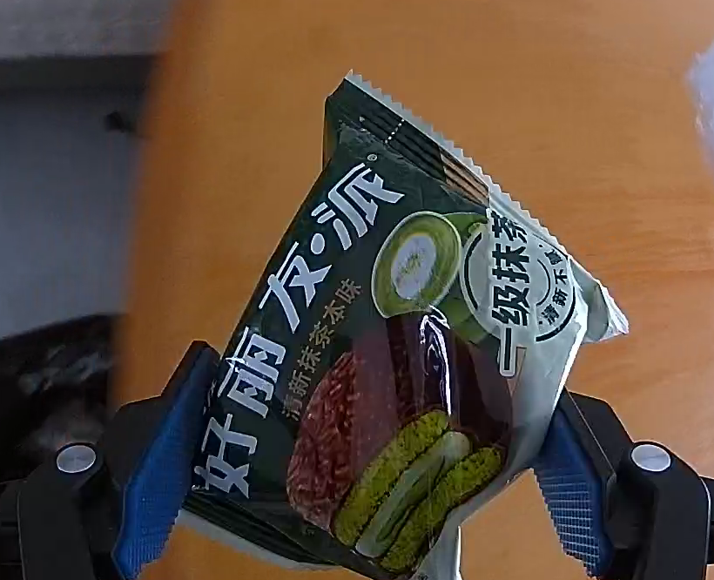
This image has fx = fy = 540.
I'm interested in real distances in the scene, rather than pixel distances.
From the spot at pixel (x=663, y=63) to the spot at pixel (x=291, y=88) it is 0.227m.
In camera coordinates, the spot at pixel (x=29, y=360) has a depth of 0.610m.
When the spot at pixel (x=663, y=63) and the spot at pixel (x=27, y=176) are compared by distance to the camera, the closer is the spot at pixel (x=663, y=63).
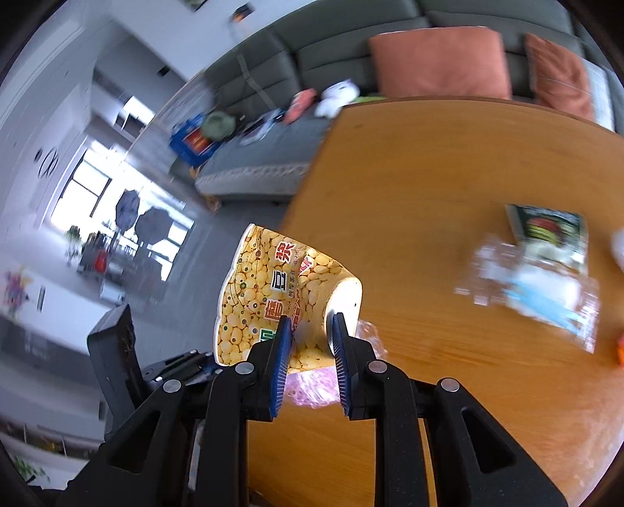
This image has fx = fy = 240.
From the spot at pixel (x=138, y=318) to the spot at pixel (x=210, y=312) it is 1.538m.
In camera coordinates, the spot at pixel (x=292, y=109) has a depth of 1.081m.
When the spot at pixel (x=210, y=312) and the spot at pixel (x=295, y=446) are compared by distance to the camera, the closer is the spot at pixel (x=295, y=446).
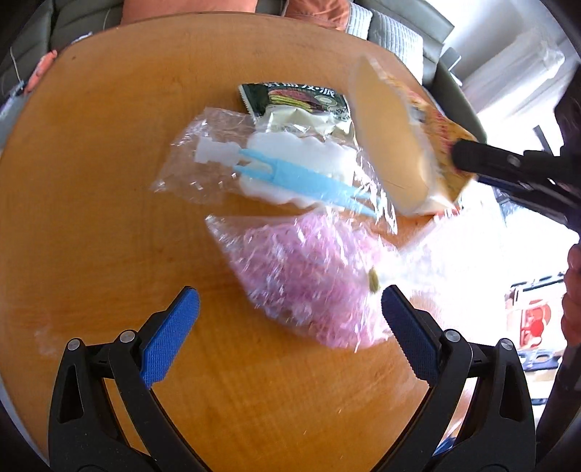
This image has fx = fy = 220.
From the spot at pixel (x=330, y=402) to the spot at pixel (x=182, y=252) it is 0.154m.
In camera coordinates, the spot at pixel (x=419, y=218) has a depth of 0.218m.
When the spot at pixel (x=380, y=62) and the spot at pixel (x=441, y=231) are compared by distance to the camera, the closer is the spot at pixel (x=441, y=231).
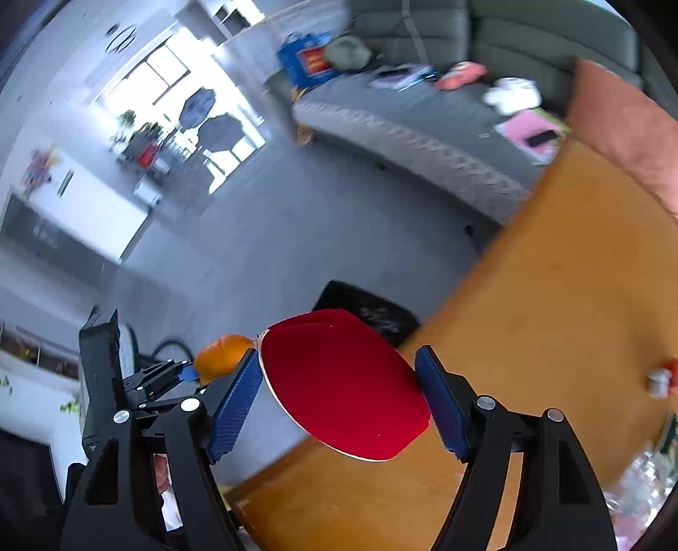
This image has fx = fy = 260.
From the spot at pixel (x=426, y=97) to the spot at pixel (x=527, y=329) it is 0.978m.
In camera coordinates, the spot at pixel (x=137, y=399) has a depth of 0.176m.
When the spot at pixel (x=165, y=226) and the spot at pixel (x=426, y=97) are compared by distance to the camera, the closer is the spot at pixel (x=426, y=97).
